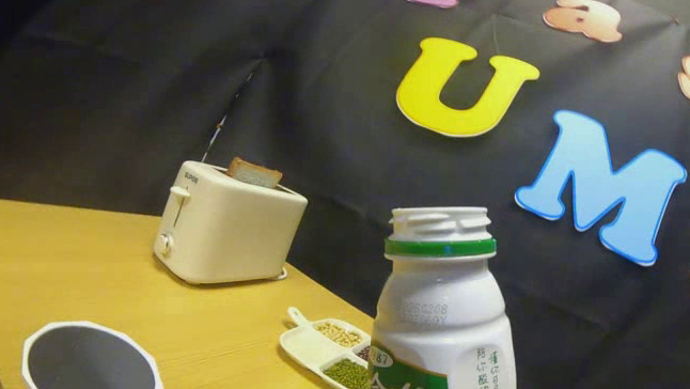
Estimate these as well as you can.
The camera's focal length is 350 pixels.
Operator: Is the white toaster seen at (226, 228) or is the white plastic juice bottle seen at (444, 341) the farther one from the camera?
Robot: the white toaster
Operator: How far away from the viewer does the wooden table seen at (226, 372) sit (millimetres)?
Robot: about 309 millimeters
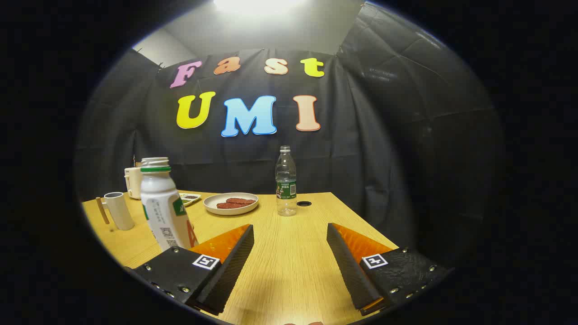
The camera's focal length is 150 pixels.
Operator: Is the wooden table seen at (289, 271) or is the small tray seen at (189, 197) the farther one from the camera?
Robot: the small tray
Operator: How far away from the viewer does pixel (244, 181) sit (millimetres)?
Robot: about 859 millimeters
